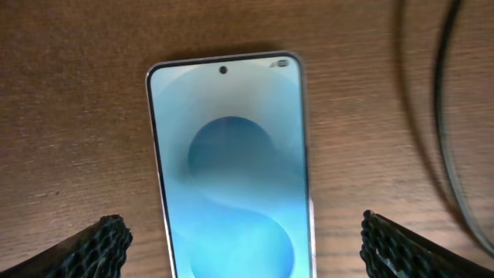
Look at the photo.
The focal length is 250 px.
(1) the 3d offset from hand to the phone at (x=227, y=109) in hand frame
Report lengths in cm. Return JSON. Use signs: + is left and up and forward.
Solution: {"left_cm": 0.8, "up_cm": 3.4, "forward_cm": 3.7}
